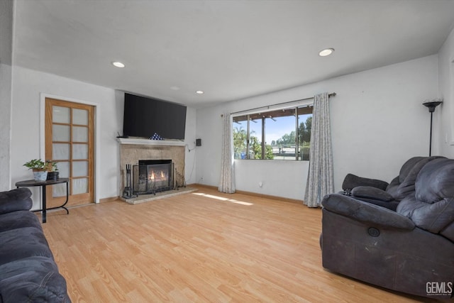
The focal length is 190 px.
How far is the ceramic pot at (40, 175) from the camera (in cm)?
291.4
